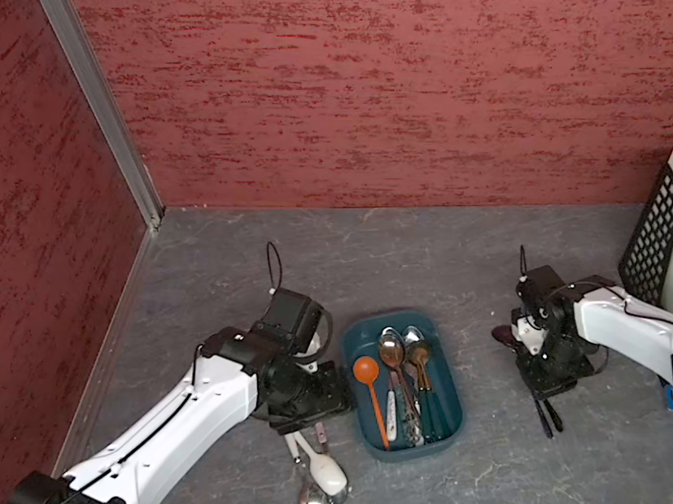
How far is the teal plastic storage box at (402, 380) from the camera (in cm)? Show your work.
Physical span ≈ 23.8 cm
Opposite edges: (386, 308), (418, 453)
Span in pixels = √((418 − 386)² + (453 − 308)²) = 148 px
Focal length ≈ 590 px
Depth = focal length × physical span / span in pixels = 590 × 23.8 / 148 = 94.9 cm
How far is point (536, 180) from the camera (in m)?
1.21
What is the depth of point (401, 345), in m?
1.00
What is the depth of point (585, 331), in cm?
70.7
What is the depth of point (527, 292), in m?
0.84
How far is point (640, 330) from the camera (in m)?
0.61
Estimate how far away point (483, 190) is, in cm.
123.1
